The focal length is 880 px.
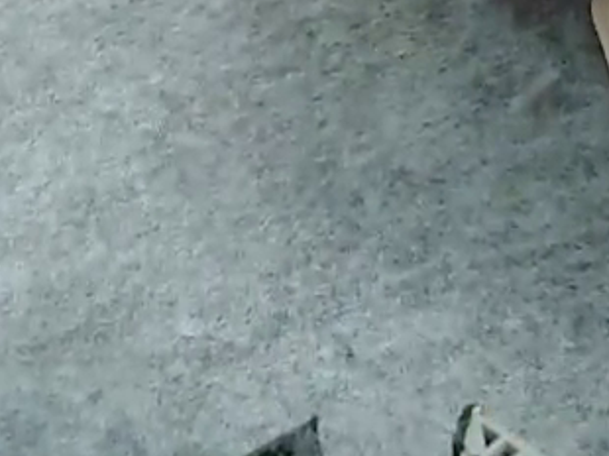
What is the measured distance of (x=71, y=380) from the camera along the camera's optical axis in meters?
0.227

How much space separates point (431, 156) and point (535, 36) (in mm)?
49

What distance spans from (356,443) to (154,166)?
0.112 meters

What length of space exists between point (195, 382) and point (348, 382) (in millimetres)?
39

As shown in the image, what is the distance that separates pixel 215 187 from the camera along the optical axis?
0.253 meters

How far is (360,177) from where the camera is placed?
9.42 inches

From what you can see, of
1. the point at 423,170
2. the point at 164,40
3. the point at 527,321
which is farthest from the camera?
the point at 164,40

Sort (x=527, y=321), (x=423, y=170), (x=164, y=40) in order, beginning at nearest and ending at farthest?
(x=527, y=321) → (x=423, y=170) → (x=164, y=40)

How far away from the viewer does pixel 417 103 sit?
9.83 inches

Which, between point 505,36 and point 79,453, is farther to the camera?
point 505,36

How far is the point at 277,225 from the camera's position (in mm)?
238

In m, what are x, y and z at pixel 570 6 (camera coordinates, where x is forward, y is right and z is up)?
(0.254, 0.076, 0.062)

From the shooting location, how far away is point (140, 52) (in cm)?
30.0

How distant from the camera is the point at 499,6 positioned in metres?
0.263

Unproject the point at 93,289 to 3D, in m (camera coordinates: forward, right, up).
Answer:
(0.244, -0.057, -0.017)

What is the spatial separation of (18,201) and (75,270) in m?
0.038

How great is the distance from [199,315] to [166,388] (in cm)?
2.1

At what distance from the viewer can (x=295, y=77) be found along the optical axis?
0.271 meters

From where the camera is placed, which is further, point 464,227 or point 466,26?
point 466,26

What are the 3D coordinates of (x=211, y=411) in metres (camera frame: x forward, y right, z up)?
(0.209, -0.022, -0.043)

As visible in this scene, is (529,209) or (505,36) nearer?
(529,209)

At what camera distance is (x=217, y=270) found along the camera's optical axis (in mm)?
235

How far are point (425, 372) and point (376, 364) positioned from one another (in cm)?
1.2
